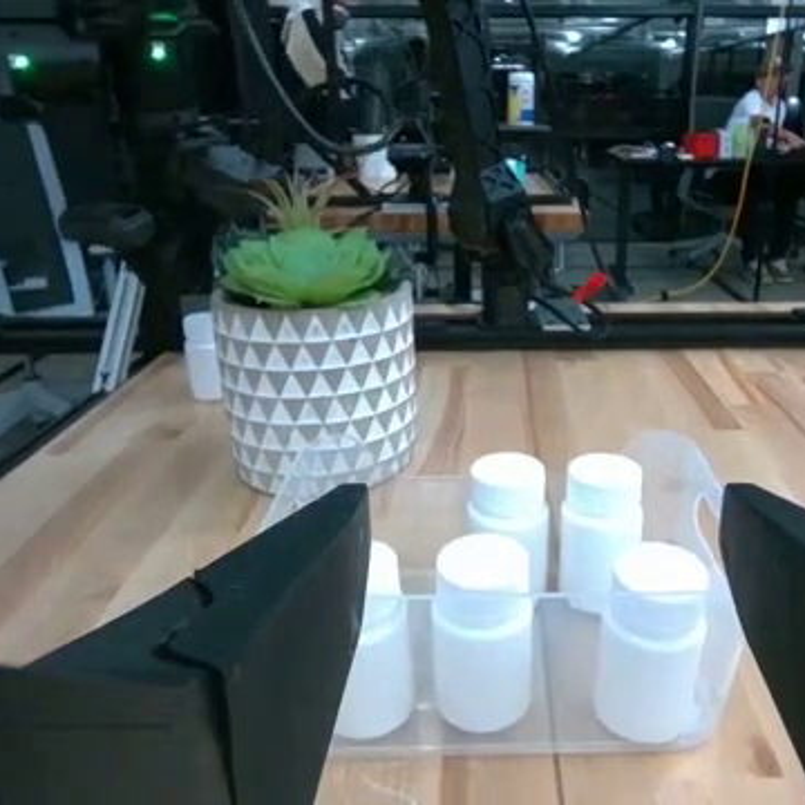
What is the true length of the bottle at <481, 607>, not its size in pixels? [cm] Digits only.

7.2

